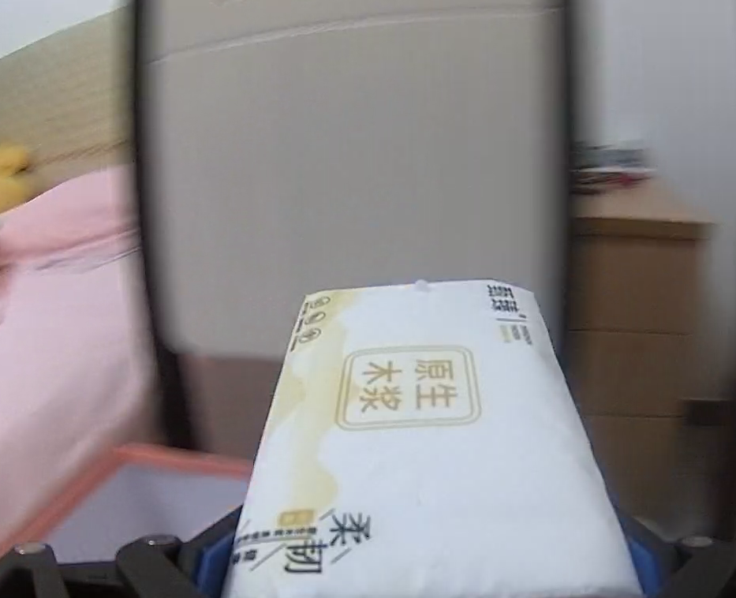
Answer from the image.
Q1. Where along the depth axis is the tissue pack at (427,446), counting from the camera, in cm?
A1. 11.4

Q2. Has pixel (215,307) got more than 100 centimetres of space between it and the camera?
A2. No

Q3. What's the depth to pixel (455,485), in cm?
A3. 10.6

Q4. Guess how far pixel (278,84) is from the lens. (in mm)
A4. 361

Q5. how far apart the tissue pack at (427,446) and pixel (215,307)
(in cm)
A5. 33.7

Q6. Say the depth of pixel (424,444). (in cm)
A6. 11.3

